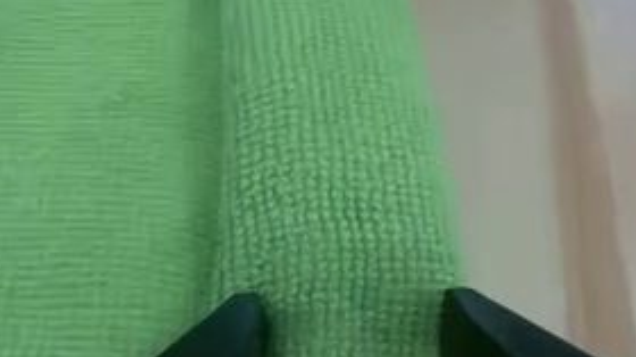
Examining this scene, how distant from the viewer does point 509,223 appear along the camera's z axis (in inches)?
5.84

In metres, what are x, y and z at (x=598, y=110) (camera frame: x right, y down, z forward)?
(0.062, -0.015, 0.168)

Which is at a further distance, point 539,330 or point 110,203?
point 110,203

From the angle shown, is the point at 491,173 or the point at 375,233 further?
the point at 491,173

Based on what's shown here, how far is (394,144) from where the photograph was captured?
0.431 ft

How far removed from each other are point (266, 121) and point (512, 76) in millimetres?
66

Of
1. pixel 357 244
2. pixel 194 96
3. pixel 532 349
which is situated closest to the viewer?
pixel 532 349

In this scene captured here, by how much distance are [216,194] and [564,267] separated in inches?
2.71

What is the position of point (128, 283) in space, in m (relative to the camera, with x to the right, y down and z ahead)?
(-0.033, 0.018, 0.127)

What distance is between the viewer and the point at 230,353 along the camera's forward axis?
0.081 m

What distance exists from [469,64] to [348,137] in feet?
0.171

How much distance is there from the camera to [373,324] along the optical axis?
0.114 meters

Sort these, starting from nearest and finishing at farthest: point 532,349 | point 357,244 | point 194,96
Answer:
point 532,349, point 357,244, point 194,96

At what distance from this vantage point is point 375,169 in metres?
0.128

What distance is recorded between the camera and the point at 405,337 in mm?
114

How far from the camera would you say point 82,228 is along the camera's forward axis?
0.131m

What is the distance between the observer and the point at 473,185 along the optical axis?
152 mm

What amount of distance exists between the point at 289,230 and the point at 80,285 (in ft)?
0.125

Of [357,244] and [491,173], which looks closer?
[357,244]

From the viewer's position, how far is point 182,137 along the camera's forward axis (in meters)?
0.145

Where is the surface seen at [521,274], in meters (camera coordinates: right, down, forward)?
(0.039, 0.018, 0.143)
